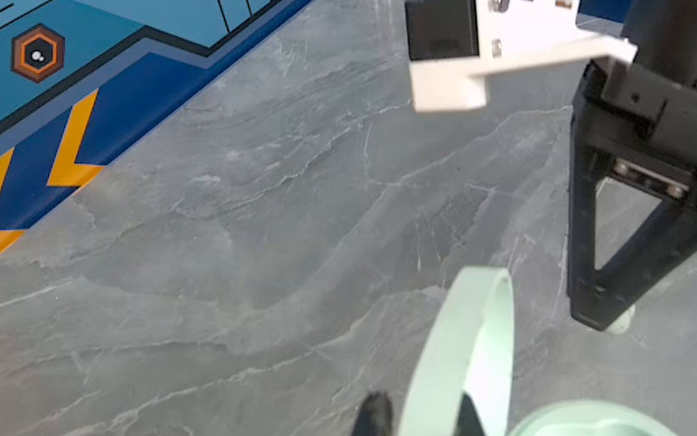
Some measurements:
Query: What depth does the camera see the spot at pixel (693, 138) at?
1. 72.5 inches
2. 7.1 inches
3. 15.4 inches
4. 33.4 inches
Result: 2.
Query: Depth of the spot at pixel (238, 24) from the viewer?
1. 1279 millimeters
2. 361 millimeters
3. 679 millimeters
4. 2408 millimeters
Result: 3.
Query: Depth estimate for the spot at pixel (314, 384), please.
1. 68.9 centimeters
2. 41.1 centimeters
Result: 2.
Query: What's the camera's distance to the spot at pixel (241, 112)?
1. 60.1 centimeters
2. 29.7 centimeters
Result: 1.
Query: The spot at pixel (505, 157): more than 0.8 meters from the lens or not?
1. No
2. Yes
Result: 1.
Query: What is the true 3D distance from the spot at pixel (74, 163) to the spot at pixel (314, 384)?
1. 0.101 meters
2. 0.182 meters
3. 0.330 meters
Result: 3.
